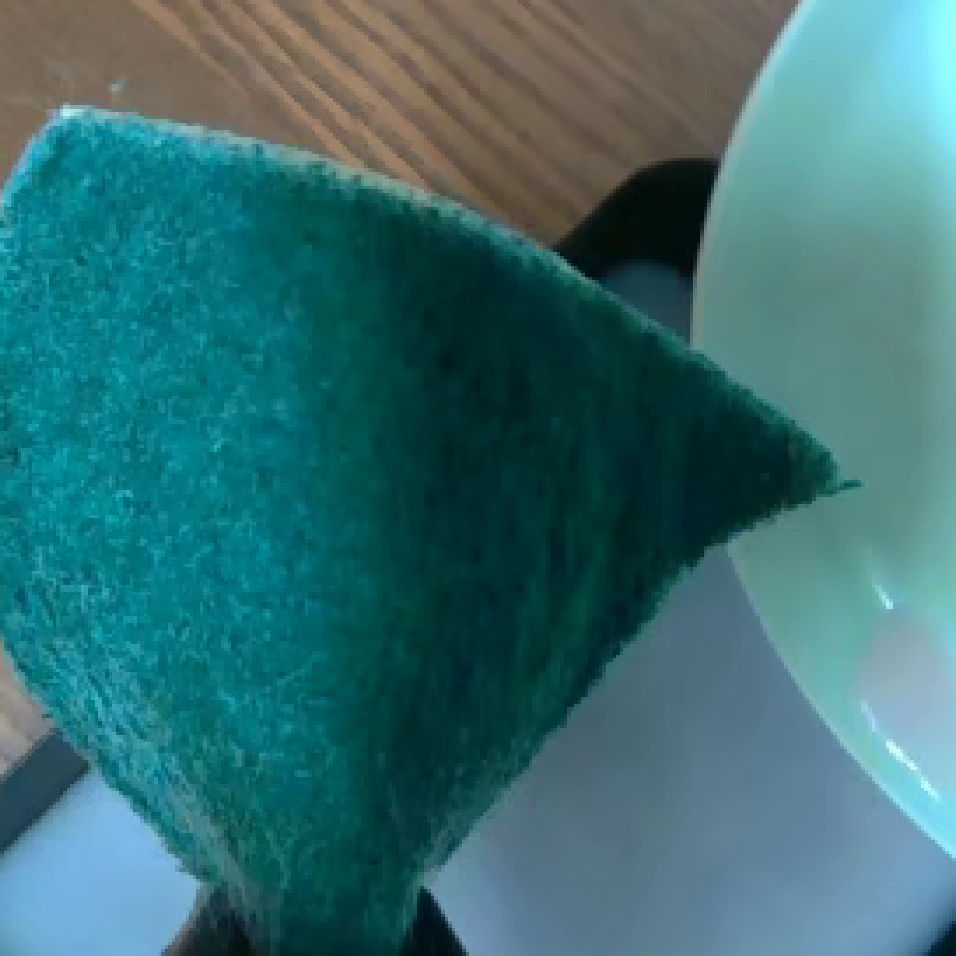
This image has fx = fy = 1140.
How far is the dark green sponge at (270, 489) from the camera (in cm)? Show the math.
Physical span ≈ 4.9 cm
Endpoints: (57, 721), (508, 232)
Apparent span = √((508 − 57)² + (721 − 232)²) = 665 px
Depth = focal length × physical span ÷ apparent span = 1140 × 4.9 ÷ 665 = 8.4 cm
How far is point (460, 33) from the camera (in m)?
0.309
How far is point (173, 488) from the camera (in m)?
0.079
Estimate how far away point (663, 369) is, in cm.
8.4
